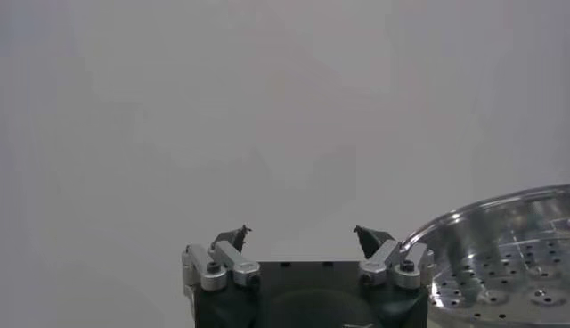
nearer the camera? point 15,130 or point 427,207
Point 15,130.
Determine whether point 33,243 is located at a distance greater than 30 centimetres from the camera.
Yes.
Next, the distance between point 39,87 and point 289,212.
roughly 50.2 centimetres
